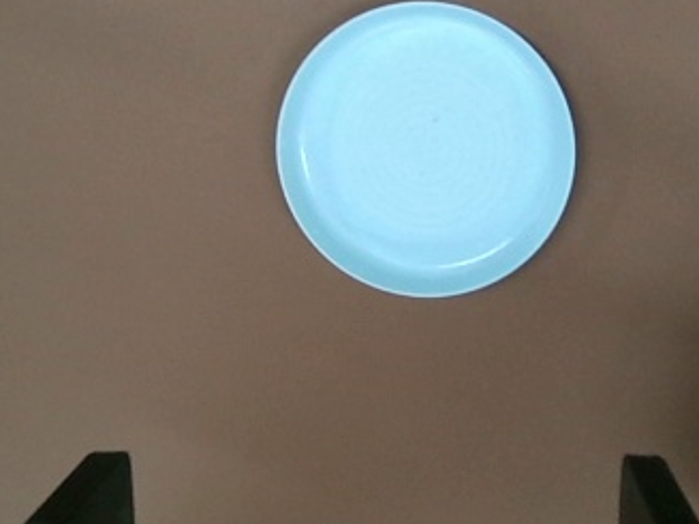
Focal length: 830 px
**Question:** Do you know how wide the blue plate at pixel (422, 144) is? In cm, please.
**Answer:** 18.8 centimetres.

